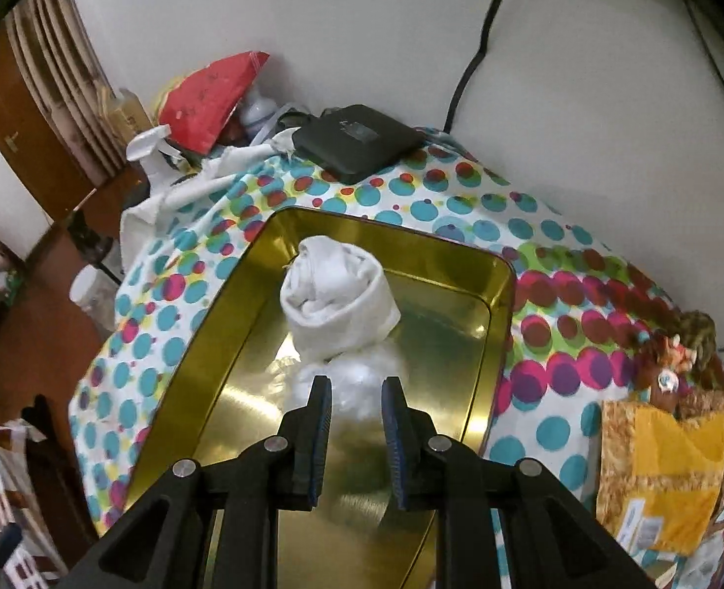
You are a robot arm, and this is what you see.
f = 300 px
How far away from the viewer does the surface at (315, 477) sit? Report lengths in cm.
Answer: 7.1cm
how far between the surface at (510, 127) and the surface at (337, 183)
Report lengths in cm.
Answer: 17.4cm
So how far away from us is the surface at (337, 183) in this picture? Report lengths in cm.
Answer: 27.2cm
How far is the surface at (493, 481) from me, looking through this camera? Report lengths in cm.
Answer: 6.3cm
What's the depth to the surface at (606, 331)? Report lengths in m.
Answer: 0.179m
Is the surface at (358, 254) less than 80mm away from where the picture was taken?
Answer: No
